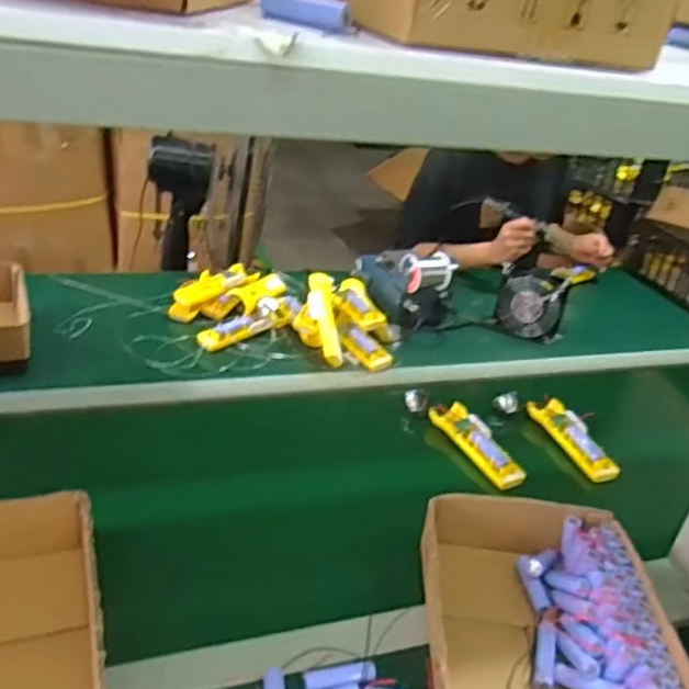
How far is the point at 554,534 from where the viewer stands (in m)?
0.77

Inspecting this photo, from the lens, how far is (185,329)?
117.1cm

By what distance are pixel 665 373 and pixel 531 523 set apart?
3.053 ft

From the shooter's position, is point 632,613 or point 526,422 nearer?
point 632,613

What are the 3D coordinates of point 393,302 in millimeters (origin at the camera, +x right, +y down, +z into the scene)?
(90, -78, 1270)

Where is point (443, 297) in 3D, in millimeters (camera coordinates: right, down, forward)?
(184, -86, 1274)

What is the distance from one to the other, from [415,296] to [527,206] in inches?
21.84

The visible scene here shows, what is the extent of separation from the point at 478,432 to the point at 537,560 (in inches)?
9.37

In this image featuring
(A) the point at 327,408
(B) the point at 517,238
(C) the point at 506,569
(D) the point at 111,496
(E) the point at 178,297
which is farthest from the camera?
(B) the point at 517,238

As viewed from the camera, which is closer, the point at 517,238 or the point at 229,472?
the point at 229,472

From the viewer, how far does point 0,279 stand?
115.1 cm

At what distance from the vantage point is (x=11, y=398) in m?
0.93

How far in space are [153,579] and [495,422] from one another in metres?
0.56

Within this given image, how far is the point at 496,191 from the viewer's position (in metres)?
1.60

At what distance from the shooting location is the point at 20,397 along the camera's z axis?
36.86 inches

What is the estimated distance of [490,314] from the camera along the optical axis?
1.36 m

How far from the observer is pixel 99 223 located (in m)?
2.61

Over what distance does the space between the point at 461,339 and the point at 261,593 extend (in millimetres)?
550

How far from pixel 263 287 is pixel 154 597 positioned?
55.2 centimetres

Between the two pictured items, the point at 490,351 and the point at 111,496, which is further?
the point at 490,351

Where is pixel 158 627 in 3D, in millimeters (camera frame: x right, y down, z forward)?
(-255, 387, 941)

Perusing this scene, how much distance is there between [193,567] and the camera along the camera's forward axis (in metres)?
0.96

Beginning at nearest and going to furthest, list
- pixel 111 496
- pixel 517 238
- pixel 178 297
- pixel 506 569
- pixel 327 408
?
pixel 506 569, pixel 111 496, pixel 327 408, pixel 178 297, pixel 517 238
